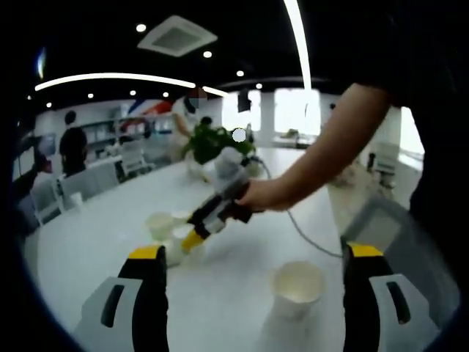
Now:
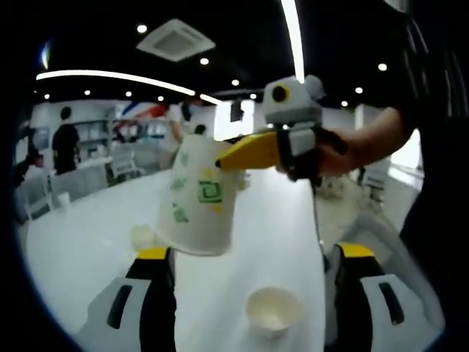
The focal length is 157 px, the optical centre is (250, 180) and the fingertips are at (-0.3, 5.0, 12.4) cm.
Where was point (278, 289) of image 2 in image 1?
[303, 262]
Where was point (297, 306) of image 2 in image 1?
[321, 279]
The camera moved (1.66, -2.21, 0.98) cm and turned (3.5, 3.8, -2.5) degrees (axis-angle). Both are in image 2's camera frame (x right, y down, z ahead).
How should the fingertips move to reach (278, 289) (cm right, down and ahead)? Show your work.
In image 1: (303, 262)
Lens distortion: too large to triangulate
Depth ≈ 17.8 cm
Right of the camera ≈ 3.9 cm
Down from the camera ≈ 15.2 cm
From the fingertips = (right, down, depth) − fingertips = (3.9, 15.2, 17.8) − (-0.3, 5.0, 12.4) = (4.2, 10.2, 5.4) cm
Between the fingers? no
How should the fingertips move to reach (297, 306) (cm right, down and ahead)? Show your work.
In image 1: (321, 279)
Lens distortion: too large to triangulate
Depth ≈ 14.8 cm
Right of the camera ≈ 6.1 cm
Down from the camera ≈ 16.5 cm
From the fingertips = (right, down, depth) − fingertips = (6.1, 16.5, 14.8) − (-0.3, 5.0, 12.4) = (6.4, 11.5, 2.4) cm
Between the fingers? no
